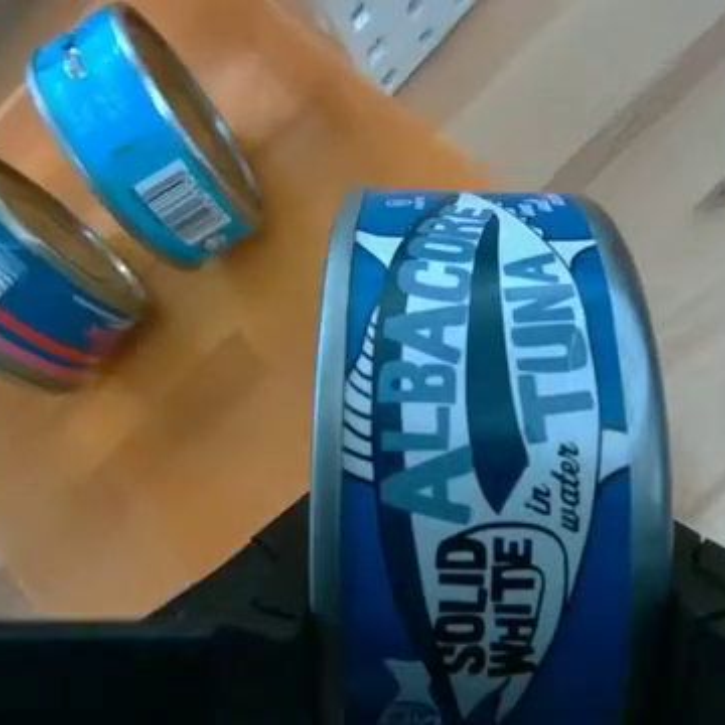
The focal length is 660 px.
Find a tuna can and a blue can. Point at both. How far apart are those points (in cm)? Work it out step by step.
Tuna can: pixel (488, 544), depth ≈ 6.2 cm
Blue can: pixel (121, 101), depth ≈ 18.5 cm
Difference in the image plane ≈ 12.8 cm
Depth difference = 18.5 - 6.2 = 12.3 cm
Straight-line distance = √(difference in the image plane² + depth difference²) = √(12.8² + 12.3²) = 17.8 cm
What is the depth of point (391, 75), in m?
0.245
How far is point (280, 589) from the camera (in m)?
0.063
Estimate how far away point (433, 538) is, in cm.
6.1
